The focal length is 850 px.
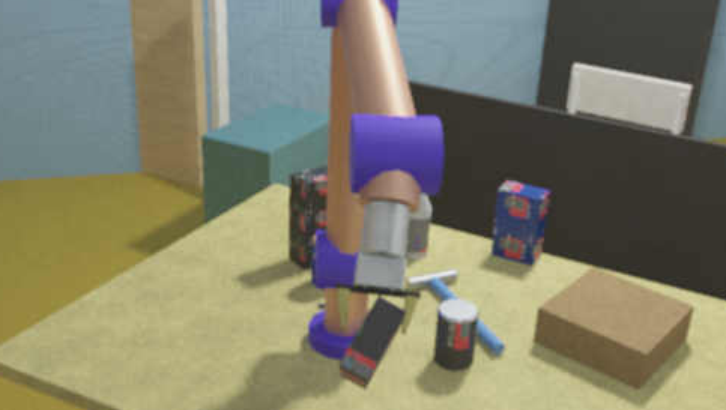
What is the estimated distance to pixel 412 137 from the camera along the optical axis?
3.539 ft

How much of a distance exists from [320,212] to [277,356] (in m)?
0.37

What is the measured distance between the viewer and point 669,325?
152.4 cm

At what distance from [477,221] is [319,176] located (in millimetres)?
725

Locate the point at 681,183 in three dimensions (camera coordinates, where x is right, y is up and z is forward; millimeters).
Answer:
(791, 52, 2047)

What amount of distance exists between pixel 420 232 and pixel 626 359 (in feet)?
1.84

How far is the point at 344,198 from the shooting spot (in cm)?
142.3

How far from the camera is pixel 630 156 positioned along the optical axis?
6.846 ft

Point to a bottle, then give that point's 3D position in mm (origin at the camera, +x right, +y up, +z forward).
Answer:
[420, 230], at (125, -56, 1856)

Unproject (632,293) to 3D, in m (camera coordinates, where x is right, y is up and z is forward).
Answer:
(0.527, -0.174, 1.624)

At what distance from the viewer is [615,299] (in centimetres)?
160.2

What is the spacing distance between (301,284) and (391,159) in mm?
748

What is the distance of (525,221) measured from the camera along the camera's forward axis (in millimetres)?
1842

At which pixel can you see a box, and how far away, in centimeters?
[372, 343], 96.5 centimeters

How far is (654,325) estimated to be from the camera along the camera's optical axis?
4.994 feet

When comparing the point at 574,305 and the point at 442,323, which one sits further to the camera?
the point at 574,305

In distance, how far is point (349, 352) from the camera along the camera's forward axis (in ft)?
3.16
